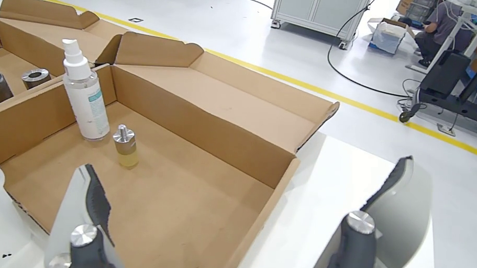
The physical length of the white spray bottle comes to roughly 139 mm.
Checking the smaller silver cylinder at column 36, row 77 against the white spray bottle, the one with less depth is the white spray bottle.
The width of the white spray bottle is 40 mm.
